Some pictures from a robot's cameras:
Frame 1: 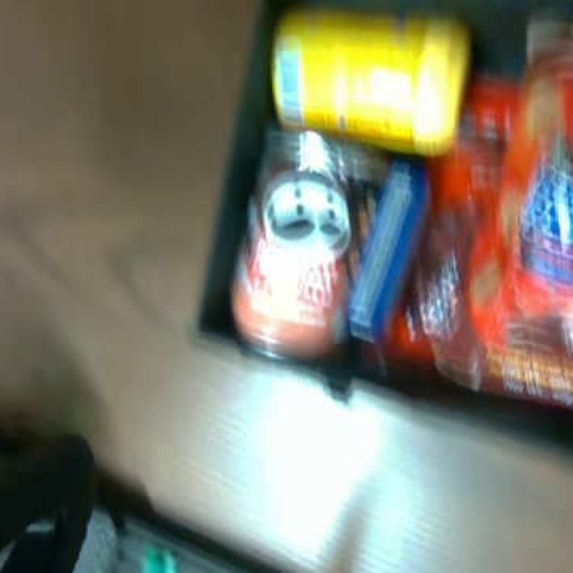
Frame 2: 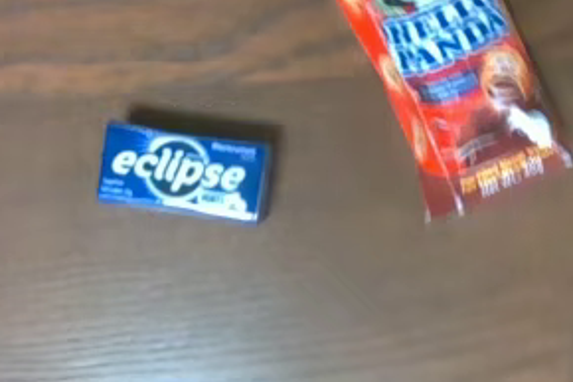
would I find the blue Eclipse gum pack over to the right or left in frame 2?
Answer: left
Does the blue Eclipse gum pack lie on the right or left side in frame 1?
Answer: right
